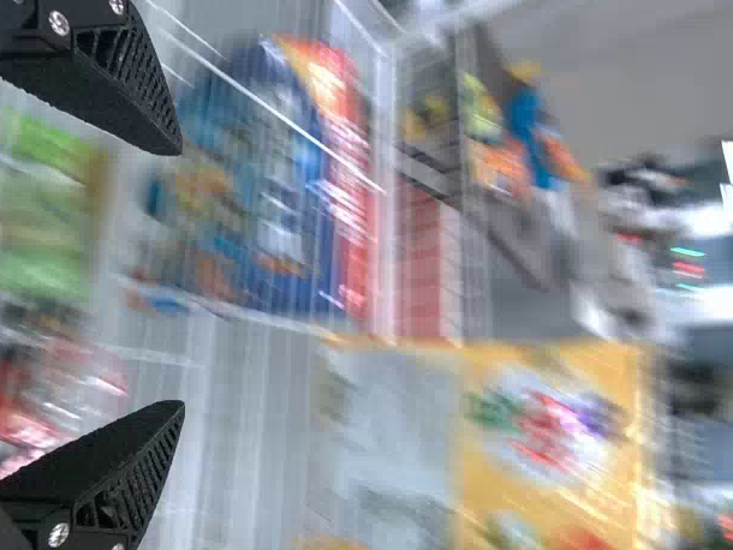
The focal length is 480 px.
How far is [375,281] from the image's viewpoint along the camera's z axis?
1.506 feet

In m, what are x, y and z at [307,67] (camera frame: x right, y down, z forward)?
(-0.056, -0.198, 0.449)

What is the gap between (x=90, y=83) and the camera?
10.5 centimetres

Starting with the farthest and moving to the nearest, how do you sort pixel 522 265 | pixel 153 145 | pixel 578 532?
1. pixel 522 265
2. pixel 578 532
3. pixel 153 145

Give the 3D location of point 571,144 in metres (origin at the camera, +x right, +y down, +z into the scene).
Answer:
(0.955, -0.610, 2.186)

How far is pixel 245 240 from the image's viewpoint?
1.358 ft

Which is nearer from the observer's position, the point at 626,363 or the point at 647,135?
the point at 626,363

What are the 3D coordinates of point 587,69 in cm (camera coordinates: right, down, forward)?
(85.2, -80.0, 180.7)

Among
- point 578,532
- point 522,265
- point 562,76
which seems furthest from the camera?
point 562,76

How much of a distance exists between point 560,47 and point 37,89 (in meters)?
2.002

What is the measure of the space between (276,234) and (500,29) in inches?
66.05

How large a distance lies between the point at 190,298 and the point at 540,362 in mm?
298

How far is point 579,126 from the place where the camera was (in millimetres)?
2076

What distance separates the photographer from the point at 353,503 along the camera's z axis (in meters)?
0.319

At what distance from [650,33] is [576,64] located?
0.254 m

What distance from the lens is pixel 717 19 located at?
156.3cm

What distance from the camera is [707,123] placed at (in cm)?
196.1

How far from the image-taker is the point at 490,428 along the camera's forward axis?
29.7 cm

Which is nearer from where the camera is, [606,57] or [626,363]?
[626,363]

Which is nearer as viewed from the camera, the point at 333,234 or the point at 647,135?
the point at 333,234

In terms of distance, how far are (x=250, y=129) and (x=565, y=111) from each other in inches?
75.86

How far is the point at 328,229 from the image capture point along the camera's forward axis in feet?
1.444

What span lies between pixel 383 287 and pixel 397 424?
166 mm
